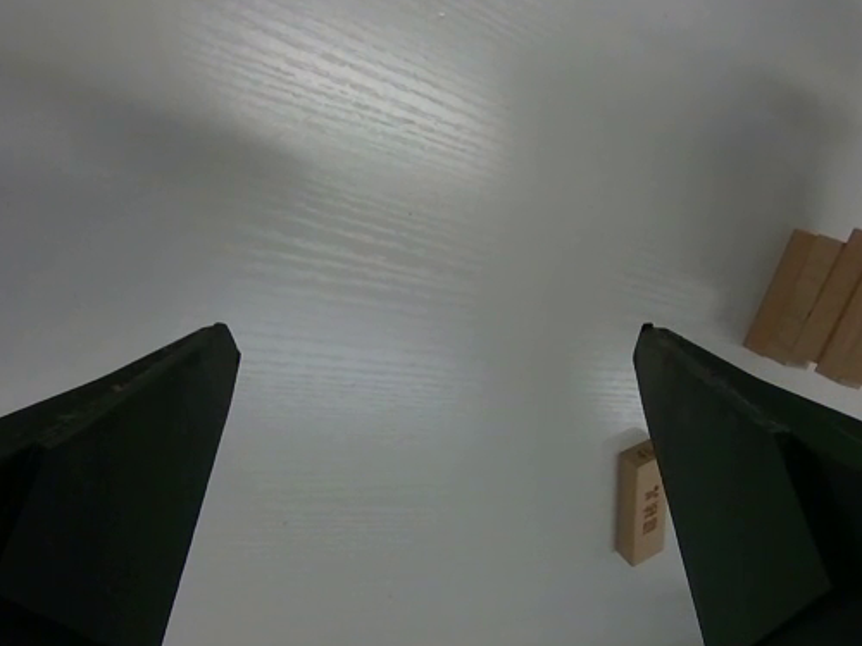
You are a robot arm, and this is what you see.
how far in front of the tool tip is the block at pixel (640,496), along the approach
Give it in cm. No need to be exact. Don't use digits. Six centimetres
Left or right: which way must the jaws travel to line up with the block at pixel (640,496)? Right
